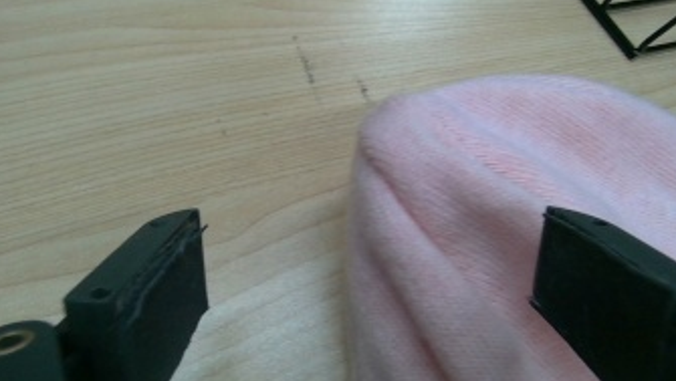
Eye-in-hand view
Find the real distance, not the image one, between the surface at x=374, y=1 and the surface at x=283, y=113. In mm, please. Return JSON.
Answer: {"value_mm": 87}
Which object lies further away from the lens, the surface at x=515, y=244 or the surface at x=166, y=287? Return JSON.
Answer: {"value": "surface at x=515, y=244"}
The surface at x=257, y=301 is less than 300 millimetres from camera, true? Return JSON.
Answer: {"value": true}
What's the distance to the surface at x=283, y=113 from the camera position, in mm? Return JSON.
Answer: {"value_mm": 183}
Tell which is farther away: the surface at x=481, y=69 or the surface at x=384, y=166. Return JSON.
Answer: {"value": "surface at x=481, y=69"}
From this vantage point, how far off is the surface at x=374, y=1, in mm? Return JSON.
Answer: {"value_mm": 225}
